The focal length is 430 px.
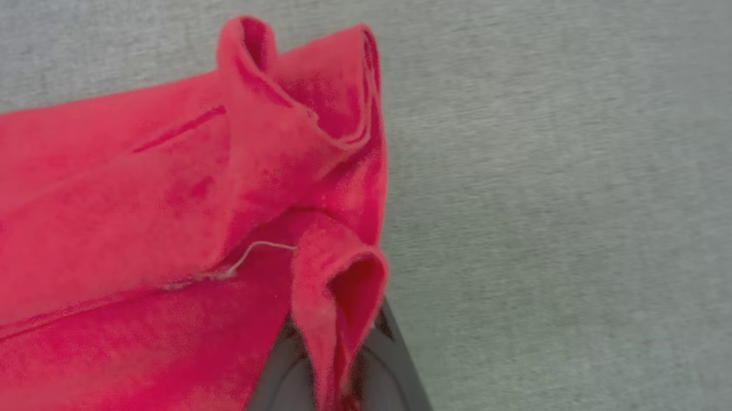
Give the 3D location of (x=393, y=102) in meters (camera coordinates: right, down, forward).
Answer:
(0.009, -0.036, 0.154)

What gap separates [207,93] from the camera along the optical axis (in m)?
0.143

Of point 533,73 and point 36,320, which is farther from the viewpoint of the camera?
point 533,73

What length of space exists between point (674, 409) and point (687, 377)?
0.039ft

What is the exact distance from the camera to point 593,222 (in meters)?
0.156

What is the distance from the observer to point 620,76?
16.4 cm

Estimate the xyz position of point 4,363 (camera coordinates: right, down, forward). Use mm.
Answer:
(-118, 51, 127)

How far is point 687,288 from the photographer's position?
155mm

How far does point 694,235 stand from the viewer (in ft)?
0.517

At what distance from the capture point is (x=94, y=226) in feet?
0.432

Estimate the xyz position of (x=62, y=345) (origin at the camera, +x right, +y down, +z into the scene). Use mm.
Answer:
(-99, 45, 129)

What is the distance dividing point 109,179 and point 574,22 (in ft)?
0.565

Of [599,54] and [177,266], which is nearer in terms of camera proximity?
[177,266]

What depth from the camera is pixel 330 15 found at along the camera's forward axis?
15.7 centimetres

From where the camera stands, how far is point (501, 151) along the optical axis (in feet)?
0.515

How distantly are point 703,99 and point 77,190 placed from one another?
222mm

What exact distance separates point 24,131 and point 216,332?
95mm

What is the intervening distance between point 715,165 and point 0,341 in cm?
25.4

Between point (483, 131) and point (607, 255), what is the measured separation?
0.062m

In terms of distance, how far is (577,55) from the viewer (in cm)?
16.4
